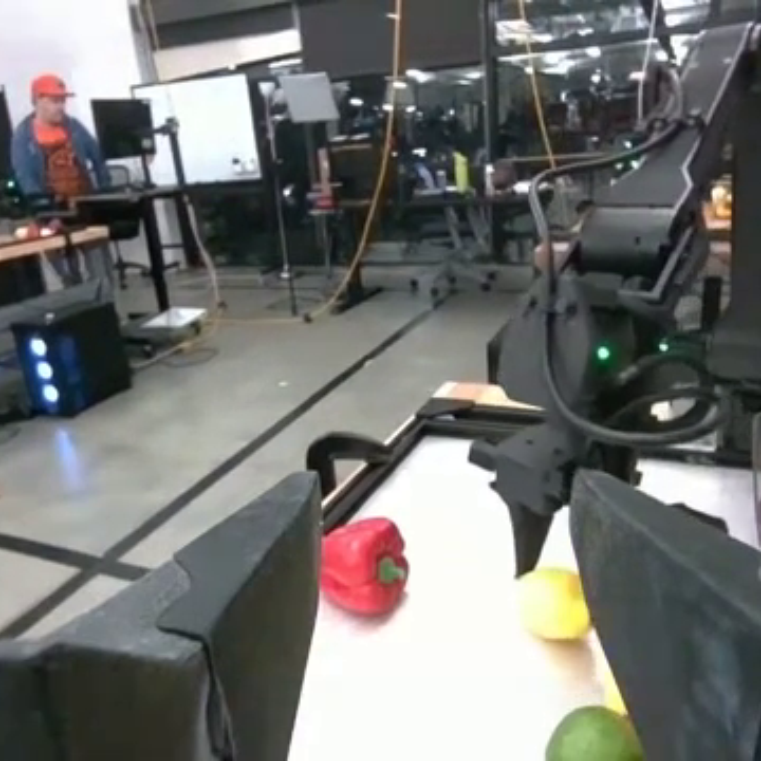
Q: What's the left-right separation from the fingertips to the lemon, in centimeters? Positive means right.
A: +11.2
Q: Along the approach direction, how far must the gripper still advance to reach the lemon, in centimeters?
A: 31.2
Q: How much should the hand move up or down, in its own frame, to line up with the lemon, in centimeters? Count down as positive.
A: +25.8
